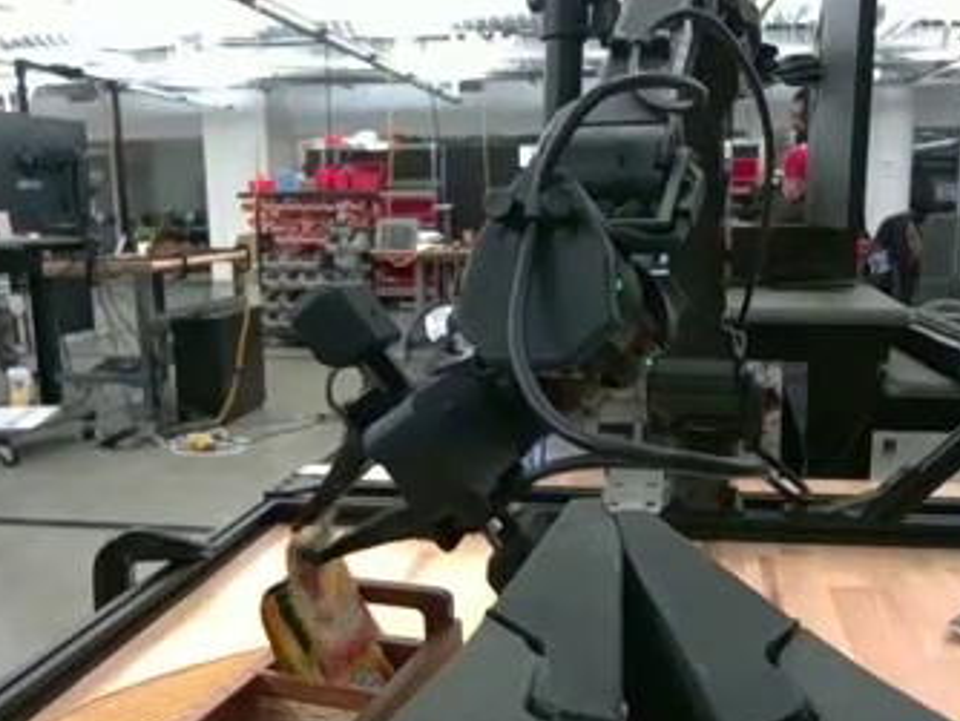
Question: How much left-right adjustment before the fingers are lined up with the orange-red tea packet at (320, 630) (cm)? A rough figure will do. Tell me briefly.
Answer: Measured left/right from the fingertips, the orange-red tea packet at (320, 630) sits 13 cm left.

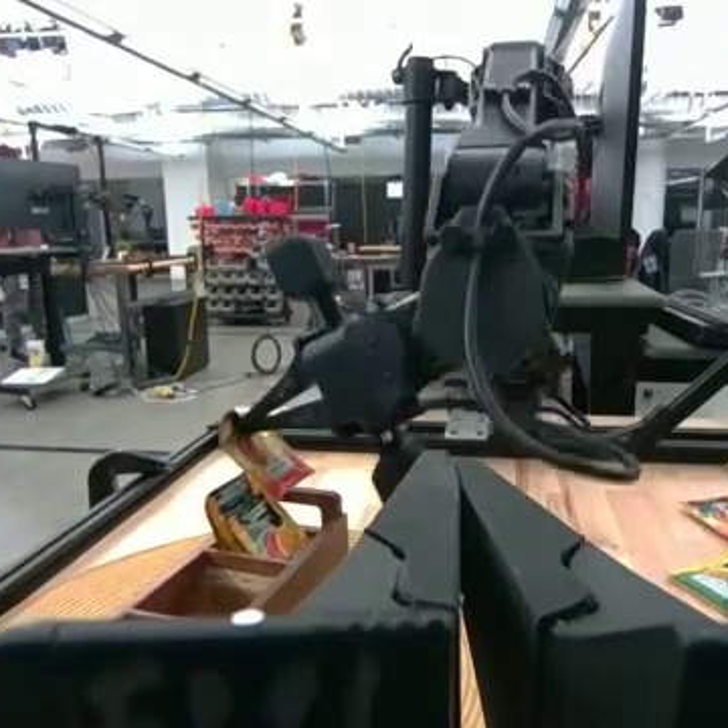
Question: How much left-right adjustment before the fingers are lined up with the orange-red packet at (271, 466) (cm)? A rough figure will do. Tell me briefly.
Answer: Measured left/right from the fingertips, the orange-red packet at (271, 466) sits 10 cm left.

